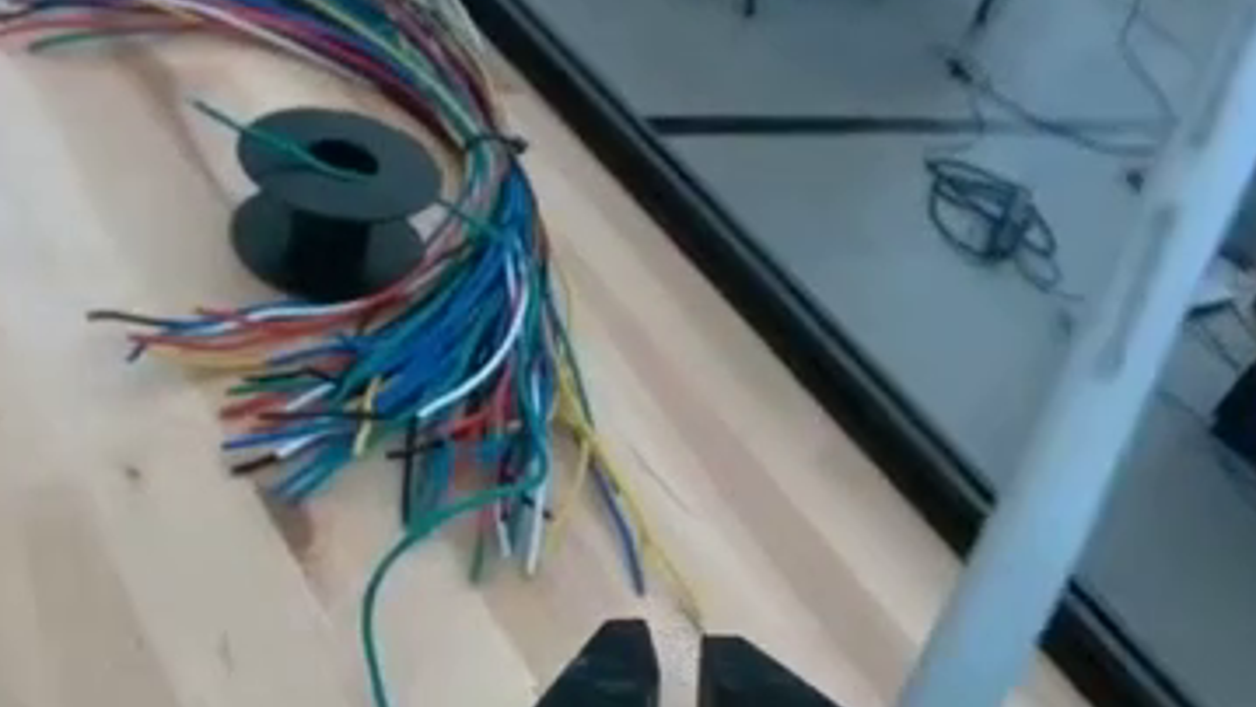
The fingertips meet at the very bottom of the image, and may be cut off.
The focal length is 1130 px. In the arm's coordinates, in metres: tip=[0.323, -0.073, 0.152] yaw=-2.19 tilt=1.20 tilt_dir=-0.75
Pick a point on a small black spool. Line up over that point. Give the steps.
Small black spool: pixel (330, 246)
Going straight down, the gripper lands: below the picture
Gap right in the picture ≈ -0.053 m
Gap up in the picture ≈ 0.258 m
Picture right, in the arm's axes = (cos(yaw), sin(yaw)) = (cos(-2.19), sin(-2.19)) = (-0.580, -0.814)
Picture up, in the arm's axes = (-sin(yaw), cos(yaw)) = (0.814, -0.580)
Move = gap right × picture right + gap up × picture up = -0.053 × (-0.580, -0.814) + 0.258 × (0.814, -0.580) = (0.241, -0.106) m
Goal = tip + move = (0.323, -0.073) + (0.241, -0.106) = (0.564, -0.179) m
Length of the move = √(0.241² + (-0.106)²) = 0.263 m
Lined up to begin with (within 0.02 m)? 0.263 ≥ 0.02, so no
